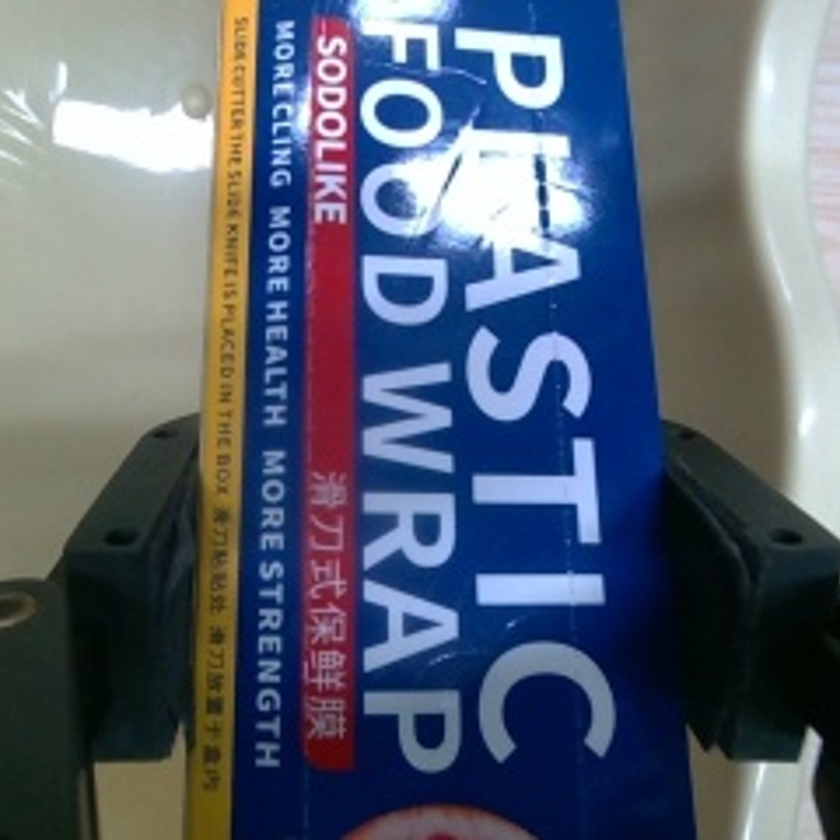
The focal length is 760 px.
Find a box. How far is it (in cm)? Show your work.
Pixel: (435, 656)
Opposite edges: (204, 420), (656, 420)
Apparent size = 656 − 204 = 452 px
Actual size ≈ 5.0 cm
Depth = focal length × actual size / apparent size = 760 × 5.0 / 452 = 8.4 cm
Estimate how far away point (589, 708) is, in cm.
7.8
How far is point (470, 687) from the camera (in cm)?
7.7
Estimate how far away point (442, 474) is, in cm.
8.1
